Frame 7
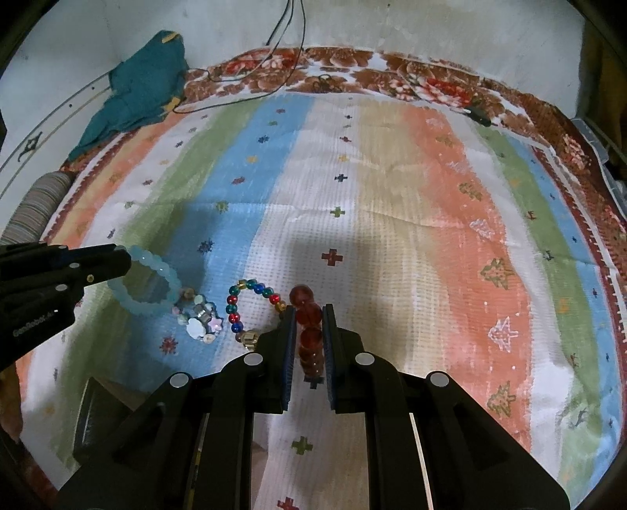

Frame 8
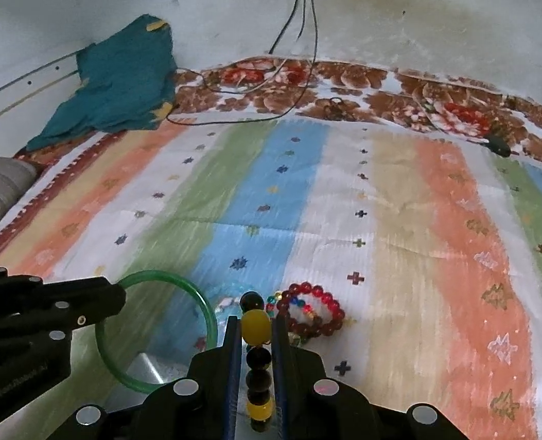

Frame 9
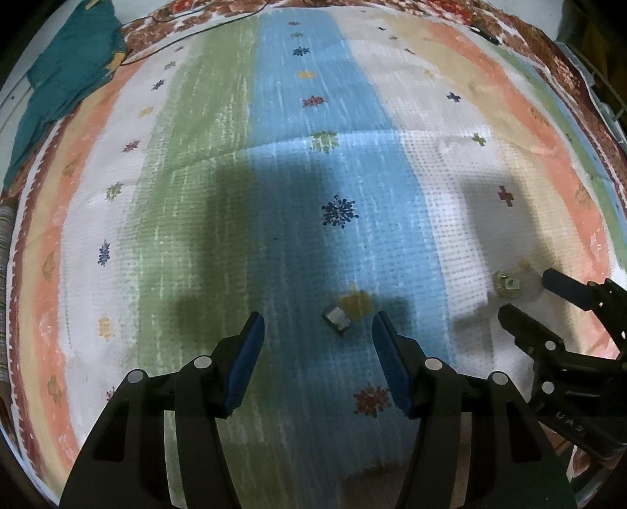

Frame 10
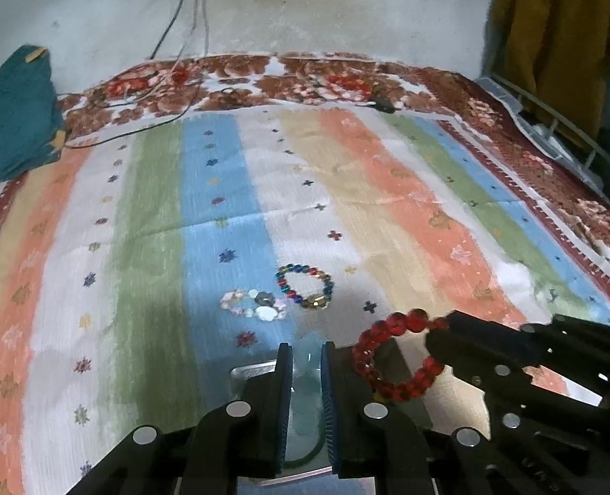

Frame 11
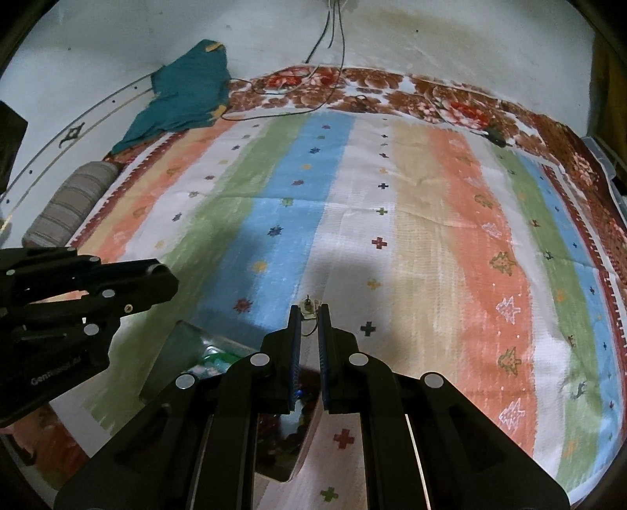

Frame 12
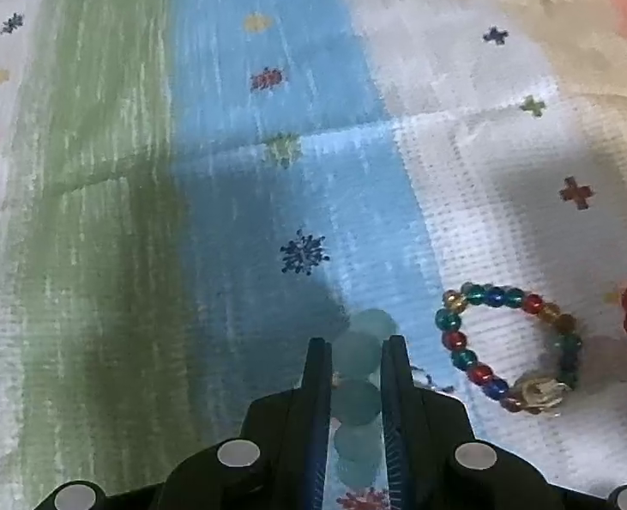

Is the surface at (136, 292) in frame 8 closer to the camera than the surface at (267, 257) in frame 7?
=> no
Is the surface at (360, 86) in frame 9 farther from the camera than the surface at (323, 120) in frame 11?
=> no
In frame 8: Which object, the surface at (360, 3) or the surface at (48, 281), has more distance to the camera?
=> the surface at (360, 3)
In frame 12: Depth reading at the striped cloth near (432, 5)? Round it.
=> 12 inches
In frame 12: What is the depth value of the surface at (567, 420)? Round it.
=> 8 inches
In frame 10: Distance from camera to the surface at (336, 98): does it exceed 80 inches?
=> no
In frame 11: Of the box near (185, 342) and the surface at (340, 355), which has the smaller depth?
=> the surface at (340, 355)
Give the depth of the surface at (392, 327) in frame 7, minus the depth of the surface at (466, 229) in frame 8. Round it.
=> -9 inches
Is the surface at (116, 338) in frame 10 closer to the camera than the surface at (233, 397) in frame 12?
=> no
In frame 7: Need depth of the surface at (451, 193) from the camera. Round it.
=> 11 inches
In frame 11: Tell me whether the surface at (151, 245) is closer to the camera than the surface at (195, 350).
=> no
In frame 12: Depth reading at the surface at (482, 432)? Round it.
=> 8 inches
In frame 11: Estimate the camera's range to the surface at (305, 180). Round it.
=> 16 inches
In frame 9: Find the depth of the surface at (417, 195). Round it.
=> 6 inches
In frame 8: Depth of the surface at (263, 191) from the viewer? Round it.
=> 20 inches
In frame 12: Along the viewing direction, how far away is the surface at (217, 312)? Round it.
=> 9 inches
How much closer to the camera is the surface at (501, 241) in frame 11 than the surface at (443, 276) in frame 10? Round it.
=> 4 inches
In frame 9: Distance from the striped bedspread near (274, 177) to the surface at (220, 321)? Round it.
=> 4 inches
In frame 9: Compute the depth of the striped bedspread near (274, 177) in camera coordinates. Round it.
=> 6 inches
